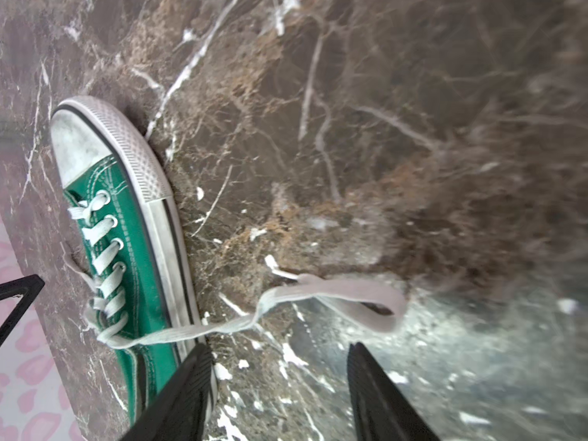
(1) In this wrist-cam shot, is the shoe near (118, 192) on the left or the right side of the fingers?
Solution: left
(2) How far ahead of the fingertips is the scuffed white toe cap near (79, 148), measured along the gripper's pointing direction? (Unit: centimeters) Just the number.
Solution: 11.7
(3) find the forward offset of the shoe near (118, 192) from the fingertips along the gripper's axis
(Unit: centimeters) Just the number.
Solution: 10.4
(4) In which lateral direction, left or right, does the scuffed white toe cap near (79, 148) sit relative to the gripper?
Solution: left
